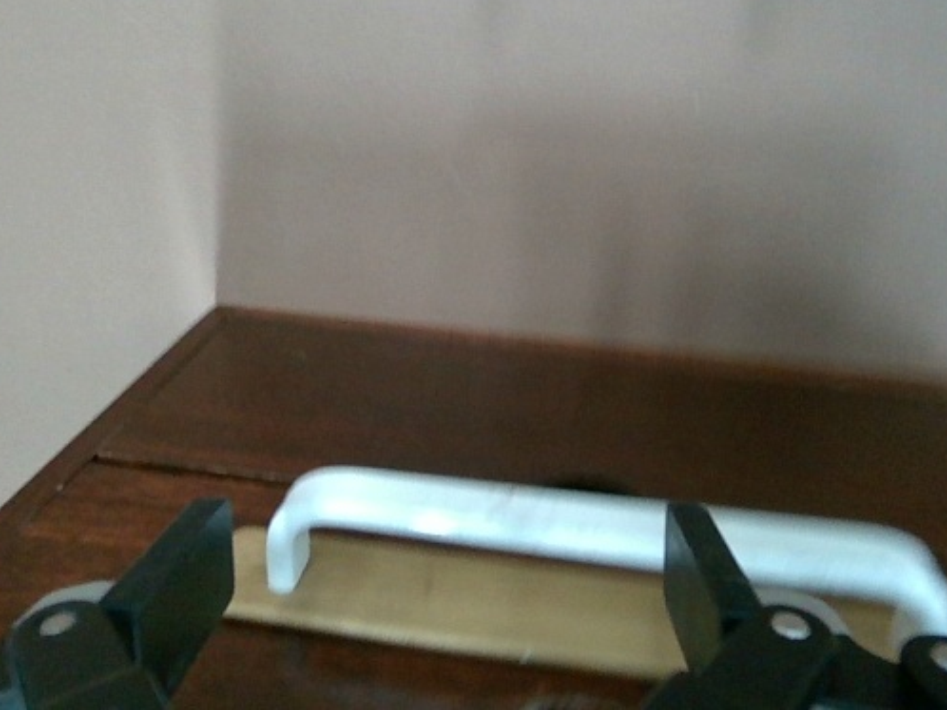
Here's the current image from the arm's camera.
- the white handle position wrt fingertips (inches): 4 to the right, then 0 down, then 0 forward
